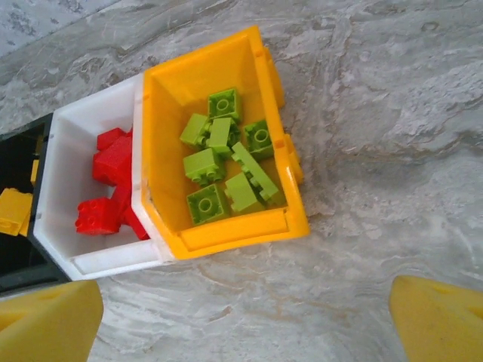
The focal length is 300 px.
How far are you from the lime green brick @ 208,207? Measure from the fingertips. Roughly is fine. Don't use digits.
One hundred ninety-six millimetres.
